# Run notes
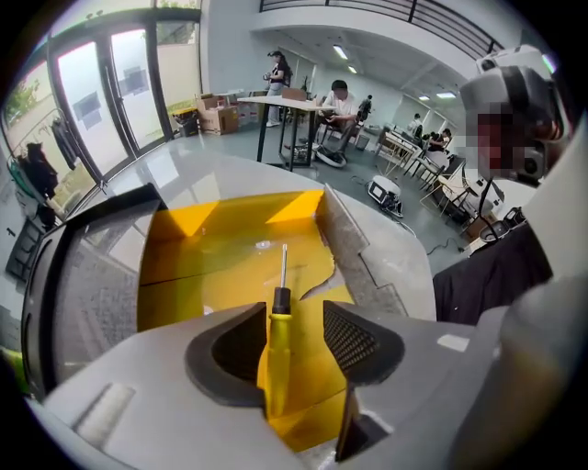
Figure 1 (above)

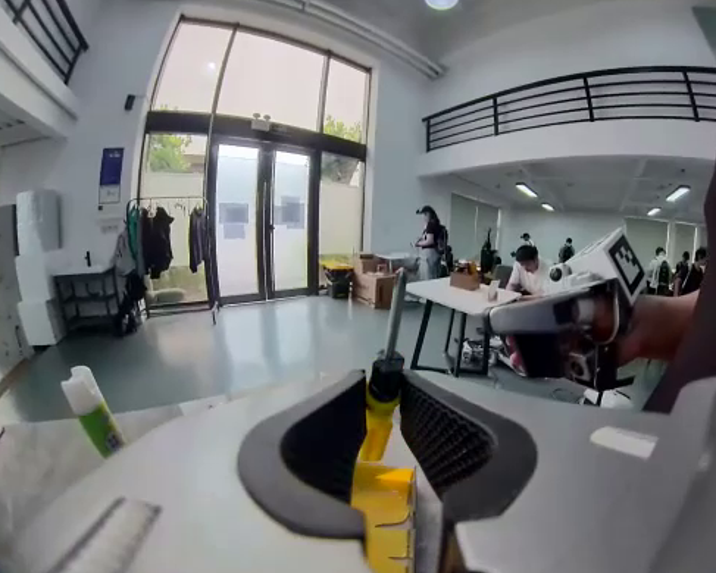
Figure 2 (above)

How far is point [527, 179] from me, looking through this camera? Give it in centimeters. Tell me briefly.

It's 352 centimeters away.

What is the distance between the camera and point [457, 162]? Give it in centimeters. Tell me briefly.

I'd estimate 326 centimeters.

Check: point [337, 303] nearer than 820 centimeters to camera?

Yes

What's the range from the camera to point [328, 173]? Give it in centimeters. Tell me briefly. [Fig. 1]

163 centimeters or so.

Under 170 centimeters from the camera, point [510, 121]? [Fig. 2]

No

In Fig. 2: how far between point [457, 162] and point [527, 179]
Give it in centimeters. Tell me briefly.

~181 centimeters

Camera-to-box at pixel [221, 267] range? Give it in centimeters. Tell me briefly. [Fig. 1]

Estimated at 14 centimeters.

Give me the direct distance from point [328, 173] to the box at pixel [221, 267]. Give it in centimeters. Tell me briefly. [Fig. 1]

178 centimeters

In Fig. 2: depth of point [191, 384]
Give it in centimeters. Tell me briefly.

It's about 151 centimeters away.

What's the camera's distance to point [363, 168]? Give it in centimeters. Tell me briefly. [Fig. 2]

That's 374 centimeters.

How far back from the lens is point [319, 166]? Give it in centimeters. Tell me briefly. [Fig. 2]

Looks like 330 centimeters.

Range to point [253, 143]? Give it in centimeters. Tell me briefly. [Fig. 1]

194 centimeters, roughly.

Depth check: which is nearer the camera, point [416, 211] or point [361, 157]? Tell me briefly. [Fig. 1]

Point [416, 211] sits closer.

